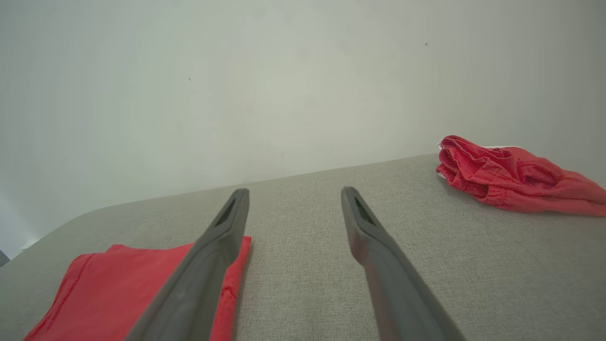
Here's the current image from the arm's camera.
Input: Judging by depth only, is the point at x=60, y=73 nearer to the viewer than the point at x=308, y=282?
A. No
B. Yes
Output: A. No
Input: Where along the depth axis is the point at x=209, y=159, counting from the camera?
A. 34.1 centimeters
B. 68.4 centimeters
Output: B. 68.4 centimeters
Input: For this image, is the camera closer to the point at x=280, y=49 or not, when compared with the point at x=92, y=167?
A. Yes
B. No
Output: A. Yes
